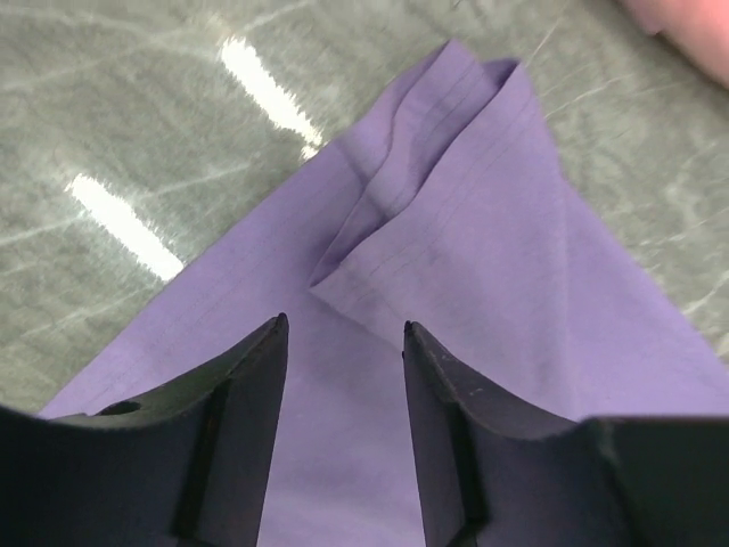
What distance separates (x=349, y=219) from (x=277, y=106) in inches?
2.18

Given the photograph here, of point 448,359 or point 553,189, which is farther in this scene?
point 553,189

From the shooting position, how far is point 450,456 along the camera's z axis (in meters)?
0.07

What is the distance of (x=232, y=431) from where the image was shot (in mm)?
90

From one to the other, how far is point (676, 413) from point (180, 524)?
301 millimetres

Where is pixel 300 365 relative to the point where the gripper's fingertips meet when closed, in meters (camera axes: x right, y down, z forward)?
(-0.024, 0.025, 0.063)

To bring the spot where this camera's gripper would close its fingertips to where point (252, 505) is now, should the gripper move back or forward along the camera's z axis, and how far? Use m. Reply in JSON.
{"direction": "back", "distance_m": 0.043}

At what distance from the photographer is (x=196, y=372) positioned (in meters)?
0.10

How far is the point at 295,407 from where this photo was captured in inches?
8.56

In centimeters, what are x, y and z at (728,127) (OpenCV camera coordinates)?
(18.8, -7.7, 22.7)

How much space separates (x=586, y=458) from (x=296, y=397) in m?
0.19

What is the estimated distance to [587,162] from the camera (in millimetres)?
216

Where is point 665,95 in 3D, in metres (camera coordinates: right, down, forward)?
(0.148, -0.089, 0.215)

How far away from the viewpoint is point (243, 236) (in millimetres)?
192

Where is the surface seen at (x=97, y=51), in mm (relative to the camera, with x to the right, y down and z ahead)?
(-99, -84, 164)

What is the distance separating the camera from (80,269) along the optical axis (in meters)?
0.18

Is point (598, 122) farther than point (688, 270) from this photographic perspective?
No

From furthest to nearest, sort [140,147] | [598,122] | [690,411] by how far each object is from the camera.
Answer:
[690,411] → [598,122] → [140,147]

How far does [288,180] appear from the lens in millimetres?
190

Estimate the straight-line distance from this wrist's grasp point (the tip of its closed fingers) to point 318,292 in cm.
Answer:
5.2

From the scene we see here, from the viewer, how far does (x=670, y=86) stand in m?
0.21

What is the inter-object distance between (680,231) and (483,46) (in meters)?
0.15

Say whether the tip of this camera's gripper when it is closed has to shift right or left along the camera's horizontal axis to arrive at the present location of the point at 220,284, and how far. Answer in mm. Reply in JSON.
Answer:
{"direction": "left", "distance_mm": 56}

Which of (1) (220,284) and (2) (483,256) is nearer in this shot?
(1) (220,284)

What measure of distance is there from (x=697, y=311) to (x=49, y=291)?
0.33 meters

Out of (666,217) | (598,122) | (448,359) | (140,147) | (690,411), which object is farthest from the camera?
(690,411)

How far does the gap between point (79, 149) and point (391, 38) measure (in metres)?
0.13
